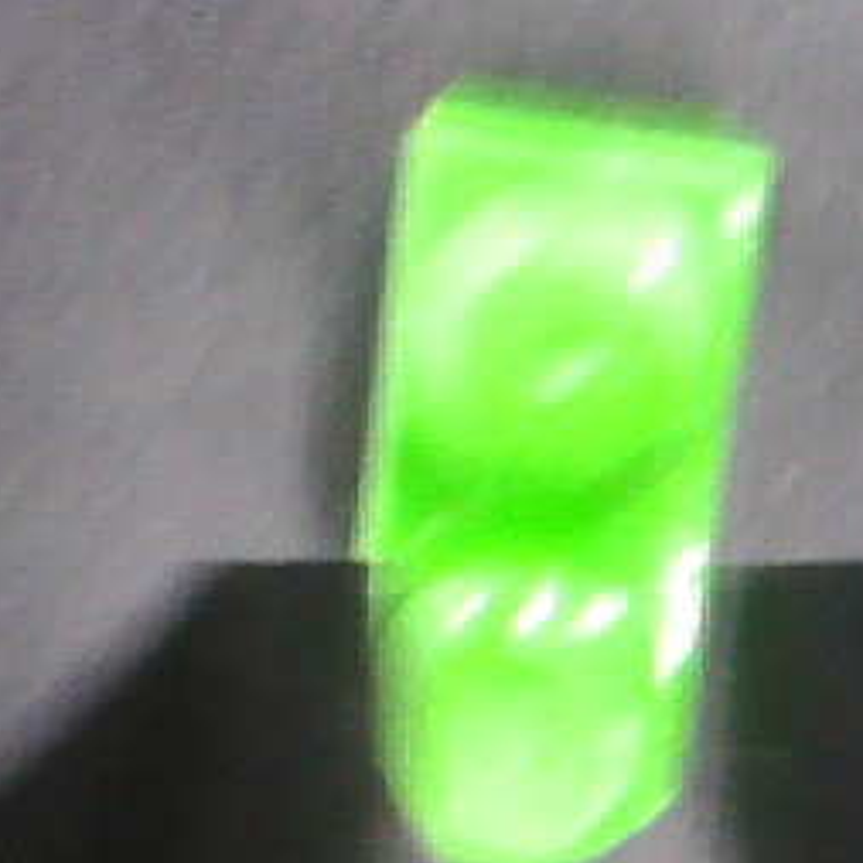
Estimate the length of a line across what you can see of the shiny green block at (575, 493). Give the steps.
Actual span ≈ 3.1 cm
Edge pixels: (369, 463), (716, 514)
Span in the image = √((716 − 369)² + (514 − 463)²) = 351 px
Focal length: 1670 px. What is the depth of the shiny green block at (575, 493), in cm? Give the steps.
Depth = focal length × actual span ÷ span in the image = 1670 × 3.1 ÷ 351 = 14.7 cm
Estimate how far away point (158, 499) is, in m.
0.181
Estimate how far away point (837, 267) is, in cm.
17.0
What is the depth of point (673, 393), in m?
0.142
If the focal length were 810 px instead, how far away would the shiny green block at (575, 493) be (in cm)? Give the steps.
Depth = focal length × actual span ÷ span in the image = 810 × 3.1 ÷ 351 = 7.2 cm
